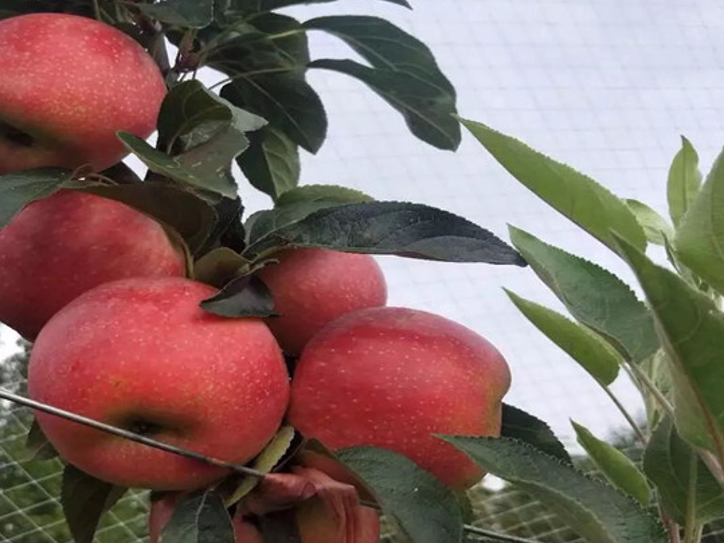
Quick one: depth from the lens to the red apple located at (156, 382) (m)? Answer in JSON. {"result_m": 0.500}
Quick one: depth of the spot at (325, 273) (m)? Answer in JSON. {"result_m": 0.570}
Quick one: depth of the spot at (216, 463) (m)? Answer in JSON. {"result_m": 0.504}
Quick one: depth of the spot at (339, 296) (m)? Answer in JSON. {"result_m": 0.573}
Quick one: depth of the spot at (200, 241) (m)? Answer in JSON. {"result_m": 0.563}
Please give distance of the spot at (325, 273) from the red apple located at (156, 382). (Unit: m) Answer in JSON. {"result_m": 0.095}
